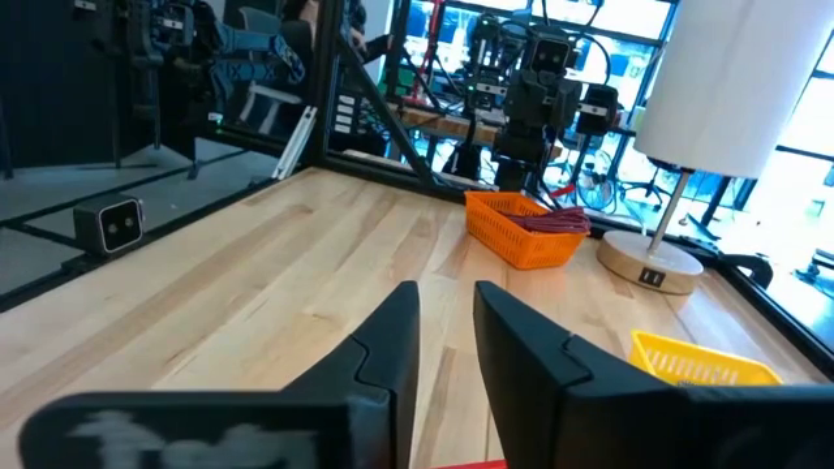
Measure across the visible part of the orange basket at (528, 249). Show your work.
Physical span ≈ 16.2 cm
Opposite edges: (467, 198), (567, 260)
Span in the image = √((567 − 467)² + (260 − 198)²) = 118 px
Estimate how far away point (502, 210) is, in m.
0.670
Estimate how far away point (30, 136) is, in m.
2.351
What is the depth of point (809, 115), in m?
4.124
